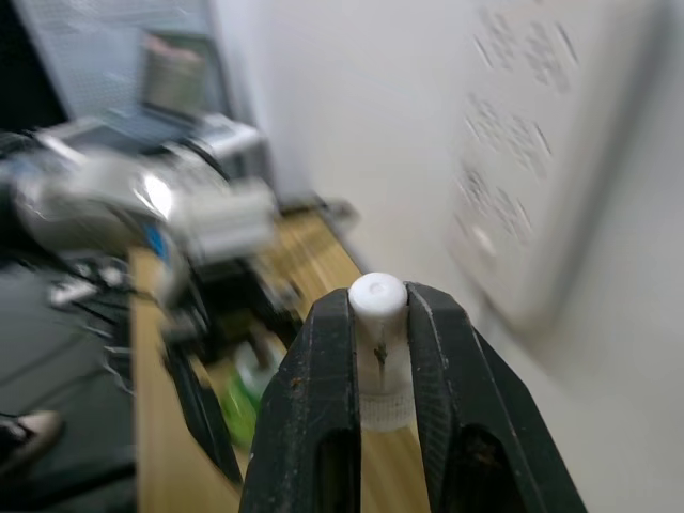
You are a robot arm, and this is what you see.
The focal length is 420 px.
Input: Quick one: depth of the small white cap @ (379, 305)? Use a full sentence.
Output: Relative to the camera, the small white cap @ (379, 305) sits at a depth of 3.6 inches.
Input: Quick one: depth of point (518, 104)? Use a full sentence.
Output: Relative to the camera, point (518, 104) sits at a depth of 8.3 inches.
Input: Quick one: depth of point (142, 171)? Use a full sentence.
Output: Relative to the camera, point (142, 171) sits at a depth of 11.2 inches.
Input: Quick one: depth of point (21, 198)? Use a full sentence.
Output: Relative to the camera, point (21, 198) sits at a depth of 11.0 inches.
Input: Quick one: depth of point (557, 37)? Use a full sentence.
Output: Relative to the camera, point (557, 37) sits at a depth of 7.1 inches.
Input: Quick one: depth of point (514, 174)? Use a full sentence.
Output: Relative to the camera, point (514, 174) sits at a depth of 9.0 inches.
